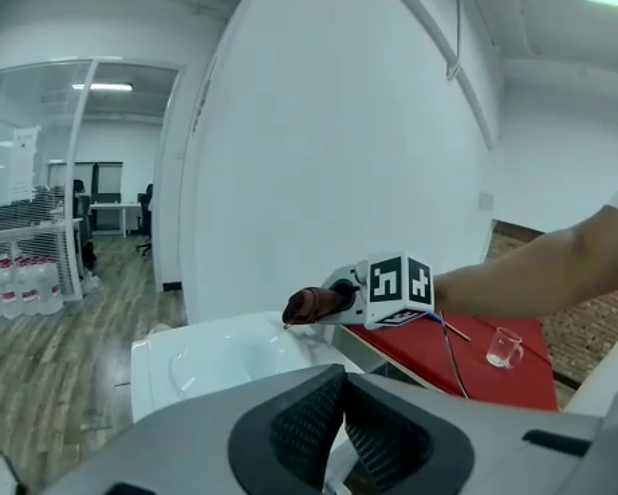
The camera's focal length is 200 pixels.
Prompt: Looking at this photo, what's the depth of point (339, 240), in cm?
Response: Approximately 71.6 centimeters.

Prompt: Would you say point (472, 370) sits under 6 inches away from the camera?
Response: No.

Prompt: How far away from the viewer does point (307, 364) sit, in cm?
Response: Approximately 25.4 centimeters.

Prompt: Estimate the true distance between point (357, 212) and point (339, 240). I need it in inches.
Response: Approximately 5.0 inches.

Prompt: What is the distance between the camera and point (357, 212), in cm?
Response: Approximately 73.3 centimeters.

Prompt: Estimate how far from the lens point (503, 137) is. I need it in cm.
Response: Approximately 148.3 centimeters.

